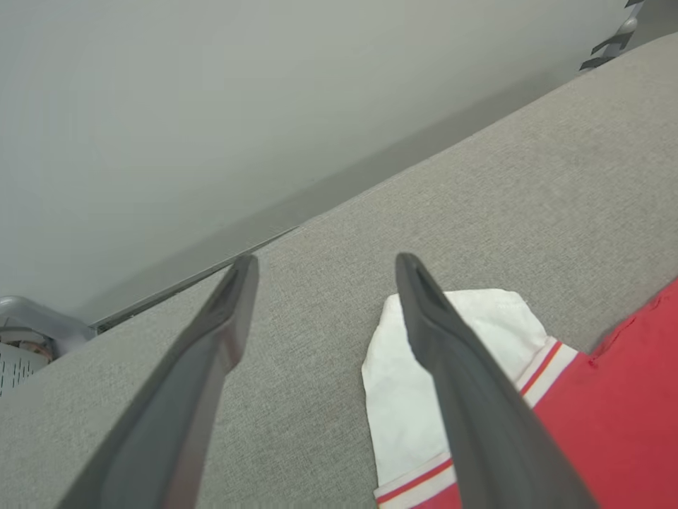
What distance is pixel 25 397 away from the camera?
0.280 meters

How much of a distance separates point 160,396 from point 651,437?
295 millimetres

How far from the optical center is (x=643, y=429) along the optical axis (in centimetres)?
22.6

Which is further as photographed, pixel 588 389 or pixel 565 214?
pixel 565 214

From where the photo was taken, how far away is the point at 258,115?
412 mm

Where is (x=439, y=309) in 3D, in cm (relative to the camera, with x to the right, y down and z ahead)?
(2.5, 1.3, 8.7)

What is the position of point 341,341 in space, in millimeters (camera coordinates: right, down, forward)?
(2, 67, 270)

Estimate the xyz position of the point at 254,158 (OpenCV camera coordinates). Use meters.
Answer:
(-0.116, -0.133, 0.463)

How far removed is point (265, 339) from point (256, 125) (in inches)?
10.95

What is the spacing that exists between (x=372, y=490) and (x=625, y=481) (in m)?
0.152

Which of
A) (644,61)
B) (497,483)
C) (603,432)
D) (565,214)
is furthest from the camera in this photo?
(644,61)

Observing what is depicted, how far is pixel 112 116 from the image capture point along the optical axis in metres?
0.329

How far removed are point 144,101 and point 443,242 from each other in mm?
329

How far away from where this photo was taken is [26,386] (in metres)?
0.288

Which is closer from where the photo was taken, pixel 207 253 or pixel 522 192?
pixel 522 192

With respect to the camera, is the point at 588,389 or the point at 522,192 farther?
the point at 522,192

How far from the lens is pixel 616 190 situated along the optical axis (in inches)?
12.79

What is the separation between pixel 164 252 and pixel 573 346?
52.3 centimetres

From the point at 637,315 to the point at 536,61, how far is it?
0.511 metres

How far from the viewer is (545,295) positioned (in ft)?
0.908

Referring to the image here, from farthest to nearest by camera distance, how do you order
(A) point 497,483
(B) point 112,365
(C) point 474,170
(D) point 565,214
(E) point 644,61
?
(E) point 644,61, (C) point 474,170, (D) point 565,214, (B) point 112,365, (A) point 497,483

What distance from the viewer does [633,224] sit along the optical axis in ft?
0.997

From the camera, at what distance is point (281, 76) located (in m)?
0.388
